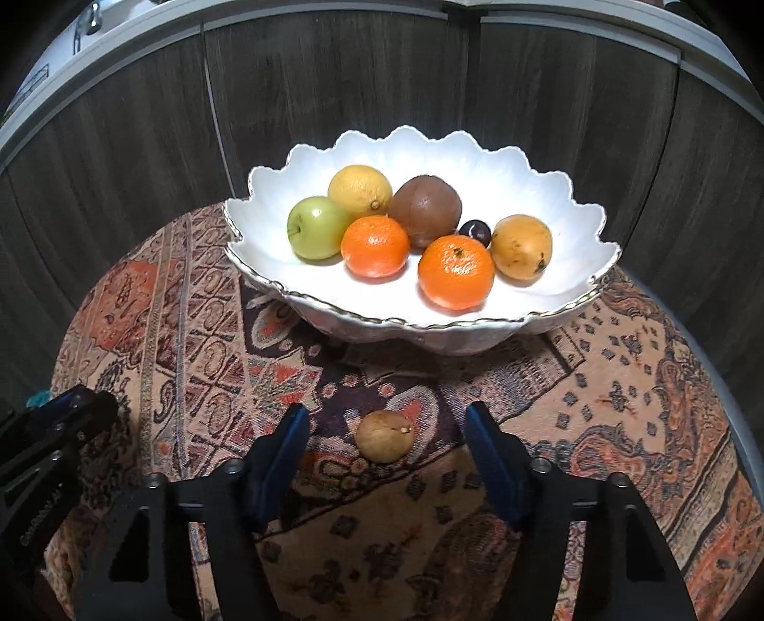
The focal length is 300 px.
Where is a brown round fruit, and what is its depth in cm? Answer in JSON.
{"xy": [425, 206], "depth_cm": 19.7}
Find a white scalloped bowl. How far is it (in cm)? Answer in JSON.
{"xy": [497, 184], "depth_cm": 25.8}
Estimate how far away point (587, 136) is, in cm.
26.5
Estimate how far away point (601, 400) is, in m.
0.145
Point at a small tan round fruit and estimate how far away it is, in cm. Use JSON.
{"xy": [383, 434], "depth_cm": 12.2}
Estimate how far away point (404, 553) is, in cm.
10.4
